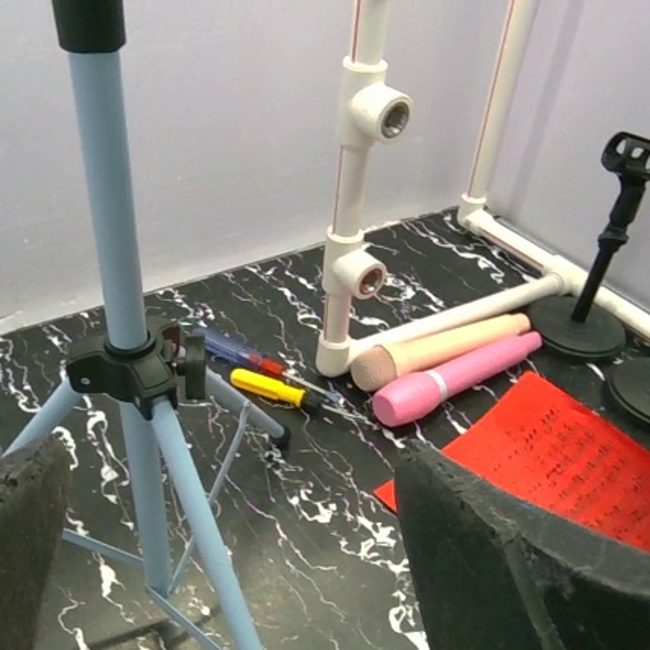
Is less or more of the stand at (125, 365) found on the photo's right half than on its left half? Less
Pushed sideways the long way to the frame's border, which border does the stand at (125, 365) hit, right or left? Right
